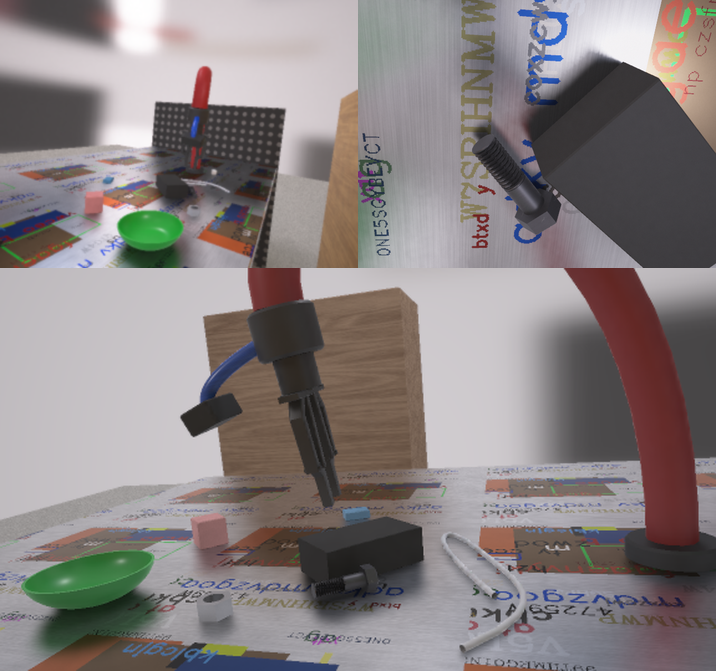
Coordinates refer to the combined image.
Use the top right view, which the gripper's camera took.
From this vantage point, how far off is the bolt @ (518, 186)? 0.189 m
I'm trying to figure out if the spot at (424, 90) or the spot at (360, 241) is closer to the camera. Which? The spot at (424, 90)
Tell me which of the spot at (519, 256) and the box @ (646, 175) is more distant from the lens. The spot at (519, 256)
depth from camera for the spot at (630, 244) 0.191 m
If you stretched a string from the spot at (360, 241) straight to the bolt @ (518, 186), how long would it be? 0.114 m
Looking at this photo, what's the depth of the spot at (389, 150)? 0.188 m
